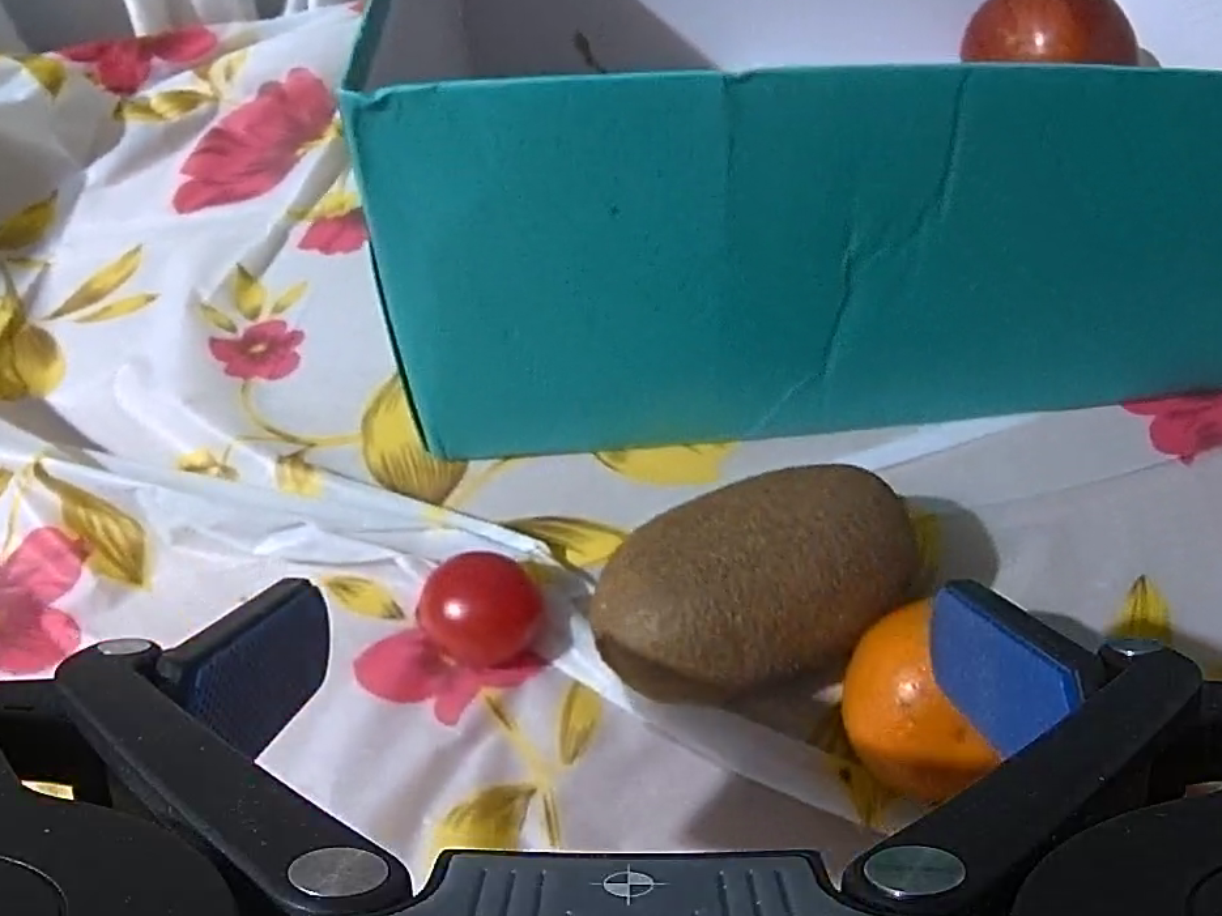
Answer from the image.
From the image, the width of the cherry tomato located at [480, 606] is estimated at 26 mm.
In reality, the kiwi is 42 mm wide.
distance from the orange located at [908, 736] to the kiwi located at [763, 576] is roughly 43 mm
The cherry tomato located at [480, 606] sits 204 mm from the camera.
Of the flowery cloth and the orange, the more distant from the viewpoint is the flowery cloth.
Judging from the image, the kiwi is about 68 mm long.
